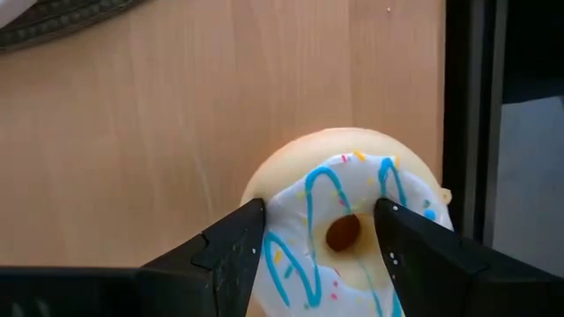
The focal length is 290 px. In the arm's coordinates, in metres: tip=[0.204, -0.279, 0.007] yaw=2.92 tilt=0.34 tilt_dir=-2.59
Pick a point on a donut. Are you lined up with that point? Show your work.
Donut: pixel (320, 181)
Spot straight below the gripper: (311, 211)
Gap right in the image: about -0.001 m
Gap up in the image: about 0.013 m
Image right, in the arm's axes = (cos(yaw), sin(yaw)) = (cos(2.92), sin(2.92)) = (-0.976, 0.220)
Image up, in the arm's axes = (-sin(yaw), cos(yaw)) = (-0.220, -0.976)
Move = gap right * image right + gap up * image up = -0.001 * (-0.976, 0.220) + 0.013 * (-0.220, -0.976) = (-0.002, -0.013) m
Target = tip + move = (0.204, -0.279) + (-0.002, -0.013) = (0.202, -0.292) m
Length of the move = sqrt((-0.002)^2 + (-0.013)^2) = 0.013 m
Lined up (within 0.02 m)? 0.013 < 0.02, so yes
